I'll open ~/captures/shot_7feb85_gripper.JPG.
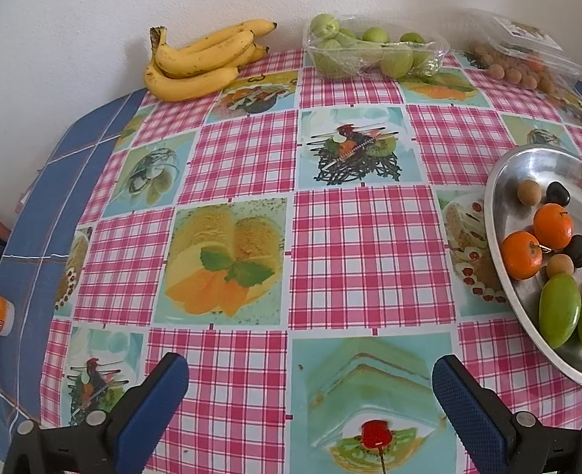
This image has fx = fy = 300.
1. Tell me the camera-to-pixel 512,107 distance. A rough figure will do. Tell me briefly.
Its depth is about 28cm.
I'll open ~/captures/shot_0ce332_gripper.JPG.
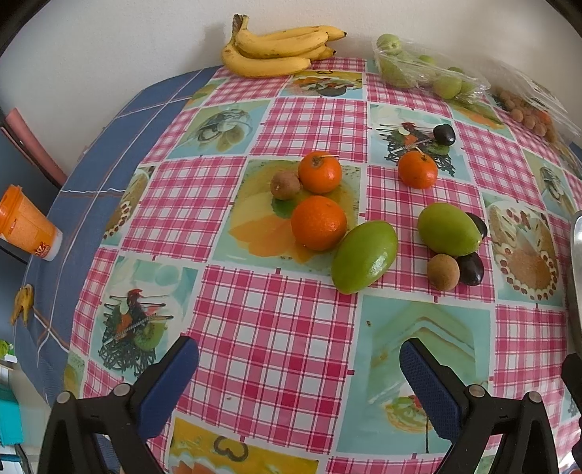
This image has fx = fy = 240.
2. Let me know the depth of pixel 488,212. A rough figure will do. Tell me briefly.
It's about 18cm away.
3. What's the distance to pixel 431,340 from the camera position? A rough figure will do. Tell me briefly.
Looks like 14cm.
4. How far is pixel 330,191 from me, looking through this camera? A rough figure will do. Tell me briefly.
Approximately 21cm.
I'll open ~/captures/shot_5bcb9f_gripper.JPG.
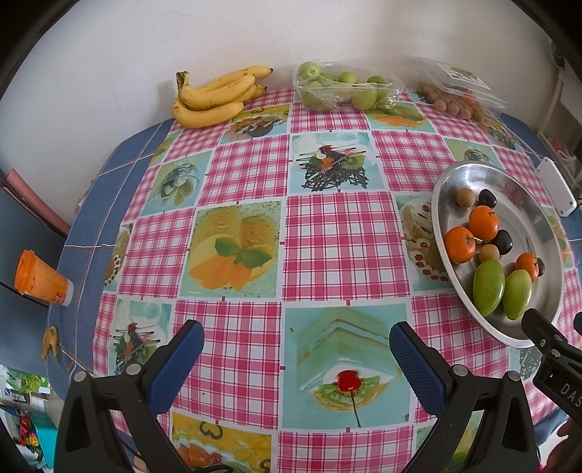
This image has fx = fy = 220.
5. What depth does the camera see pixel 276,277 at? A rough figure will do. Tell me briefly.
Approximately 22cm.
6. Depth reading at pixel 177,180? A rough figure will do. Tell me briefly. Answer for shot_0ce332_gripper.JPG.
Depth: 26cm.
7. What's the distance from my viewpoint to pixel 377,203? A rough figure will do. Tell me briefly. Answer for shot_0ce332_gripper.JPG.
20cm from the camera.
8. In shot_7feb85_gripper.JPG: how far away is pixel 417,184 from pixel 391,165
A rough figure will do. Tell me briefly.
approx 3cm
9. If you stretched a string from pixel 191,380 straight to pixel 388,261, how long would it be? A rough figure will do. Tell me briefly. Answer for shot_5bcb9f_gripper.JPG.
approx 23cm
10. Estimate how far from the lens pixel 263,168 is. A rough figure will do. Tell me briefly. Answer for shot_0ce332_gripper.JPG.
The depth is 24cm.
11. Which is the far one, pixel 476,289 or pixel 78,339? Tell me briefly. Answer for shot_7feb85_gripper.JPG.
Pixel 78,339, it's more distant.
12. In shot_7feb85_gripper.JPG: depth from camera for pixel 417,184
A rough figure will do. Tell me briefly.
Pixel 417,184 sits about 25cm away.
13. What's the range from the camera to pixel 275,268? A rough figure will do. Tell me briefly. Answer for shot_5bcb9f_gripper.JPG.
23cm.
